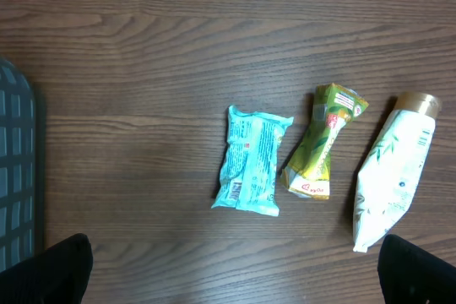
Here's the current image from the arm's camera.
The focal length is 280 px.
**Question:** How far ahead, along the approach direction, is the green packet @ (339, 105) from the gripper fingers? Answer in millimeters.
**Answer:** 217

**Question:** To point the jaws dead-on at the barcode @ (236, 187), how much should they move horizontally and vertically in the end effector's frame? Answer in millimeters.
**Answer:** 7 right, then 110 down

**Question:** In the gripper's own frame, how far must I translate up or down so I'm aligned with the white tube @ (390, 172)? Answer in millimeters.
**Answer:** 96 down

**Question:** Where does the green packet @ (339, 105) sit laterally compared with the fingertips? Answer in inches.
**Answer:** 5 right

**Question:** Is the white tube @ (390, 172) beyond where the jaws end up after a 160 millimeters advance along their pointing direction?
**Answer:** Yep

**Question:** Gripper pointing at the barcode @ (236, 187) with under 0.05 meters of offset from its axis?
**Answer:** Nope

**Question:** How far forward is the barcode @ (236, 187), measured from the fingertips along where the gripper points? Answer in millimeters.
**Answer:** 207

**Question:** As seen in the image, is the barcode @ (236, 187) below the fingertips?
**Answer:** Nope

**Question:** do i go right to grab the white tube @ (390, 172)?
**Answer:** Yep

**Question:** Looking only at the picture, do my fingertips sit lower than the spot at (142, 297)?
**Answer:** Nope

